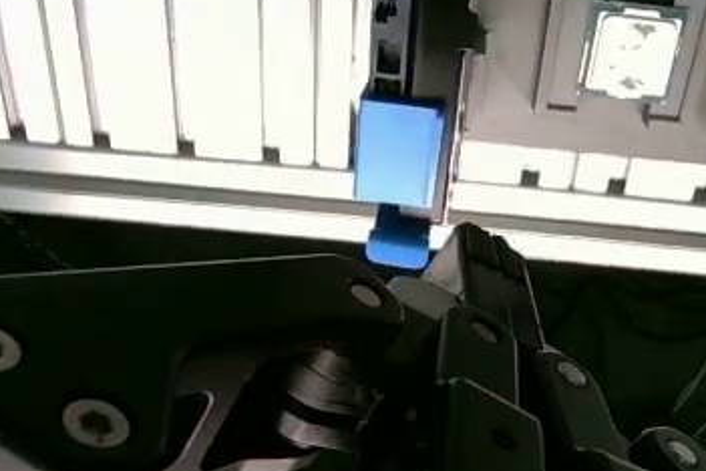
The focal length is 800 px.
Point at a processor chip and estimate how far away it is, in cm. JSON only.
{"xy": [632, 43], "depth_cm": 31.1}
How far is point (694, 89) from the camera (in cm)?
32.4
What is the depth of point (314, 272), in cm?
11.5
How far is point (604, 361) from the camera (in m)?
1.410
